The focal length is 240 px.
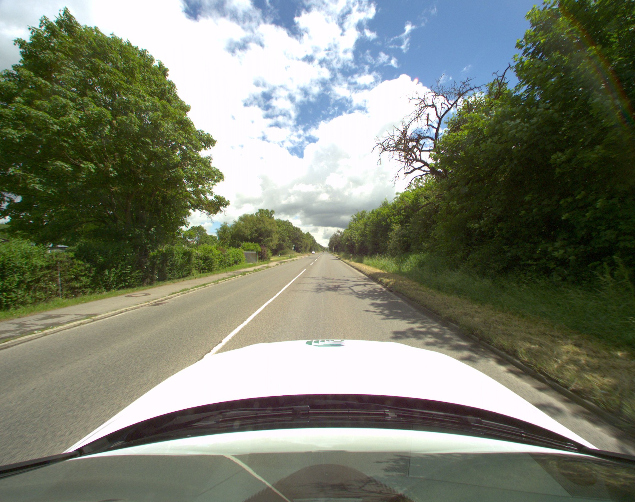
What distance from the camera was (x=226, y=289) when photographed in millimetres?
10837

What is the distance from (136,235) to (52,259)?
11.4 ft

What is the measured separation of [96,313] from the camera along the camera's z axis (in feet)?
21.6

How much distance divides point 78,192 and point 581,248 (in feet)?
60.2

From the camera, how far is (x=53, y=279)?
29.0 feet

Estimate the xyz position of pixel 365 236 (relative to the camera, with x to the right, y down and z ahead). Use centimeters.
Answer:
(670, -201, 3687)

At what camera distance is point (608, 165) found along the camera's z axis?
19.3 feet

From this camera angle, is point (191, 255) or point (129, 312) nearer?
point (129, 312)

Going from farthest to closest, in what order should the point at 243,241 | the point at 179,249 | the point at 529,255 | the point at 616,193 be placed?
the point at 243,241, the point at 179,249, the point at 529,255, the point at 616,193

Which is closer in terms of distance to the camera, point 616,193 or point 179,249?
point 616,193

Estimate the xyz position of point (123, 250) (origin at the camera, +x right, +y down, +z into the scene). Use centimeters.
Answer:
(-923, 6, 1108)

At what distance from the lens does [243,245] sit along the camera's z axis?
116 ft

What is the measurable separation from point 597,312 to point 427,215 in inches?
610

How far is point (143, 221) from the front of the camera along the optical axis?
542 inches

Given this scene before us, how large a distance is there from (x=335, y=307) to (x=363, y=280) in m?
6.12

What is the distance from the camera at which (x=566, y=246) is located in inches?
272

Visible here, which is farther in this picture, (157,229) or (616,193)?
(157,229)

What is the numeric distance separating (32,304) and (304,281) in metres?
9.89

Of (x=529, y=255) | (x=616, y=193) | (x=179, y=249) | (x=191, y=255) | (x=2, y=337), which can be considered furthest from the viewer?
(x=191, y=255)

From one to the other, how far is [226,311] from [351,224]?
47271 mm

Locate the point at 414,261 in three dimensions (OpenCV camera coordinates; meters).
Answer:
(5.63, 0.70, 14.52)

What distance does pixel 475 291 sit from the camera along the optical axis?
6895mm

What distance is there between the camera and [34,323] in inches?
228
